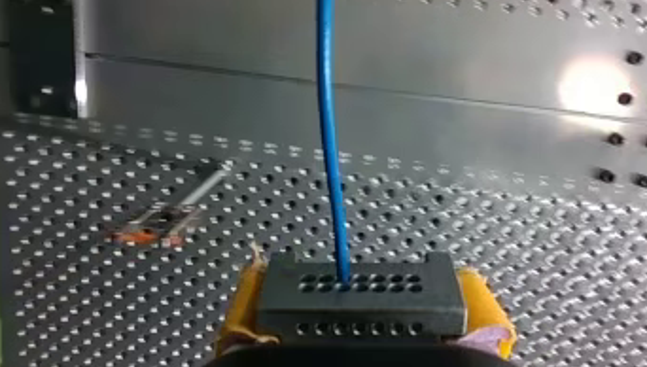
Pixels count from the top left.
Question: Taking 1 m as the threshold, is the spot at pixel column 424, row 184 beyond it from the camera?
Answer: no

Question: Taking 0.3 m as the threshold, is the spot at pixel column 371, row 127 beyond it from the camera?
Answer: yes

Question: Taking 0.2 m as the threshold, is the spot at pixel column 608, row 299 beyond it from the camera?
Answer: yes

Question: Taking 1 m as the threshold, is the spot at pixel column 154, row 93 beyond it from the camera?
Answer: no

